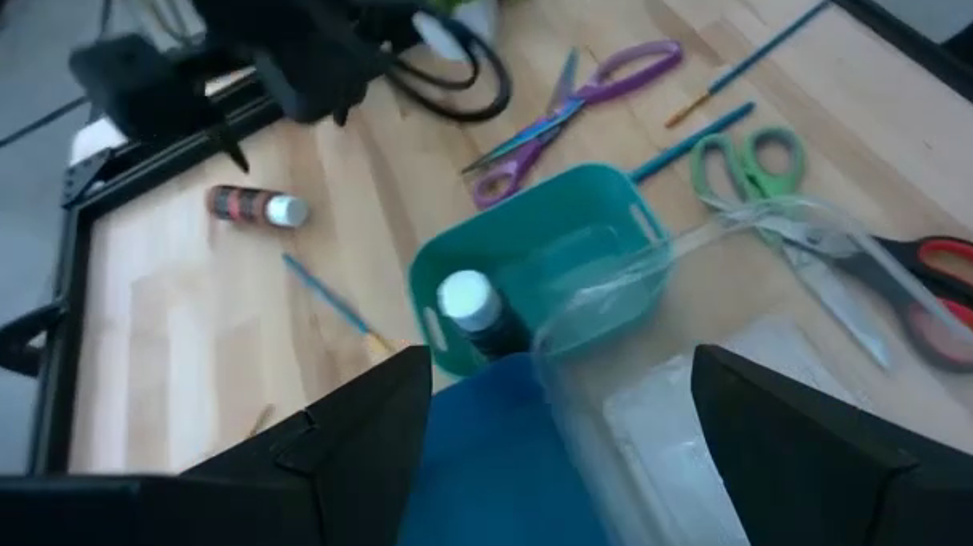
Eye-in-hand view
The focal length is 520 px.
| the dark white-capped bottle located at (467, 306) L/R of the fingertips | left |
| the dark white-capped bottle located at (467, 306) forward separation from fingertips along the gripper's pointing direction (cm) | 15 |
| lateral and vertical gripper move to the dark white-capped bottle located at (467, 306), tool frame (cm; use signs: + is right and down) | (-4, 5) |
